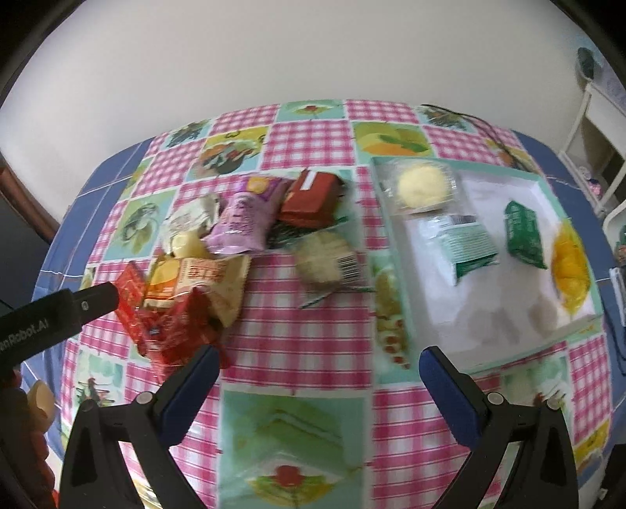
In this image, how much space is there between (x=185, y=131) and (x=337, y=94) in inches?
12.03

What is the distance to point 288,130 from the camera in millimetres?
318

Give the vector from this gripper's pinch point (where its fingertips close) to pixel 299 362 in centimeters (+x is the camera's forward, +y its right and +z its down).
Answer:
(5.1, -1.5, 3.1)

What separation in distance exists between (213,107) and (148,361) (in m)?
0.465

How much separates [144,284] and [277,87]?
0.400m

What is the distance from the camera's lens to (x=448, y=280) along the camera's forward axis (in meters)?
0.191

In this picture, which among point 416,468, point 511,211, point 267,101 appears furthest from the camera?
point 267,101

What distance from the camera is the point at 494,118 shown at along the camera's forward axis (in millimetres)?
333

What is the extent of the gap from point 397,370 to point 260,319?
0.395 feet

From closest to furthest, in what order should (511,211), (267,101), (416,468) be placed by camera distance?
(416,468) < (511,211) < (267,101)

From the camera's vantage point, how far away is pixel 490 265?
18.9cm

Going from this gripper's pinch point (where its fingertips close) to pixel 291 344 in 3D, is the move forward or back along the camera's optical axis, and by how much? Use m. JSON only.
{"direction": "forward", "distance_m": 0.058}

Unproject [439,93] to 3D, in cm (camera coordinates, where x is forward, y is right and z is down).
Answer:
(32.4, 24.0, -35.7)

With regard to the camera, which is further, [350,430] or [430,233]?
[430,233]

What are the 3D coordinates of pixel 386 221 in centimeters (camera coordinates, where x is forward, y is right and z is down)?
(20.3, 6.1, -4.8)

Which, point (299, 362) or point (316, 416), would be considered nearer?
point (316, 416)

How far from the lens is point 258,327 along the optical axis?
7.73 inches

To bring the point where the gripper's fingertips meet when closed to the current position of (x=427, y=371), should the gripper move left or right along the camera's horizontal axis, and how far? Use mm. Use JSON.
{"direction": "right", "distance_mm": 49}

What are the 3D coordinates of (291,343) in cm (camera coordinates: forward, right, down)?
(18.8, -2.1, 5.4)

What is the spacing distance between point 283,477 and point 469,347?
18.5 centimetres

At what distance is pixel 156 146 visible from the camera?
36.4cm

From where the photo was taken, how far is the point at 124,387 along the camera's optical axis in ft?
0.561

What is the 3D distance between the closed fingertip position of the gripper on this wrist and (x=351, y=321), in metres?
0.069

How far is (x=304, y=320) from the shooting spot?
0.643ft

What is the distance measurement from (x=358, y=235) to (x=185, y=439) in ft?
0.819

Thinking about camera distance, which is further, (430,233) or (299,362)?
(430,233)

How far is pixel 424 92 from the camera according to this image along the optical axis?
0.329 m
